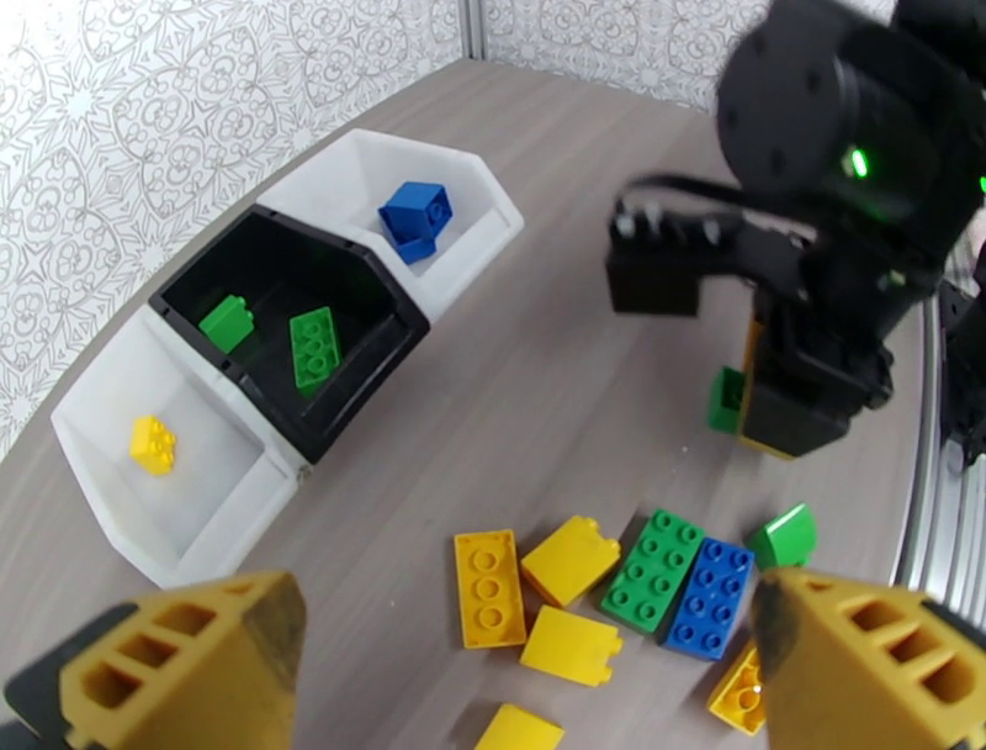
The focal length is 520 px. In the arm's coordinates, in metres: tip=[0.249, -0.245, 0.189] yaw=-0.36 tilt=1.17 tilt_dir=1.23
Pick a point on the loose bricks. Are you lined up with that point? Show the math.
Loose bricks: pixel (653, 568)
Where the gripper would land if lowered straight down: (533, 671)
Gap right in the image ~ 0.063 m
Gap up in the image ~ 0.052 m
Image right, in the arm's axes = (cos(yaw), sin(yaw)) = (cos(-0.36), sin(-0.36)) = (0.936, -0.352)
Image up, in the arm's axes = (-sin(yaw), cos(yaw)) = (0.352, 0.936)
Move = gap right * image right + gap up * image up = 0.063 * (0.936, -0.352) + 0.052 * (0.352, 0.936) = (0.077, 0.026) m
Target = tip + move = (0.249, -0.245) + (0.077, 0.026) = (0.326, -0.219) m
Length of the move = sqrt(0.077**2 + 0.026**2) = 0.081 m
Lined up (within 0.02 m)? 0.081 >= 0.02, so no
